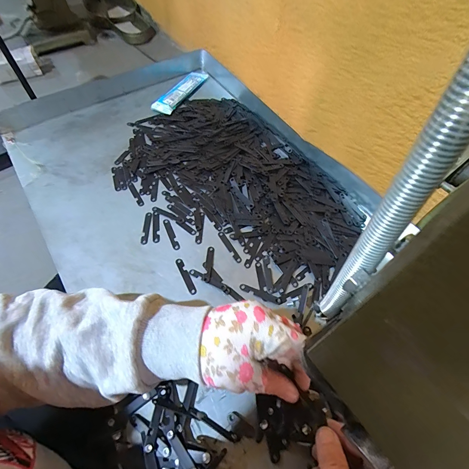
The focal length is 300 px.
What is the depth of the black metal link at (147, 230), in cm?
41.2
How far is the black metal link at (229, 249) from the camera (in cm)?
39.6
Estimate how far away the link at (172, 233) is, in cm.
40.2
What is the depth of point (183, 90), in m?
0.565
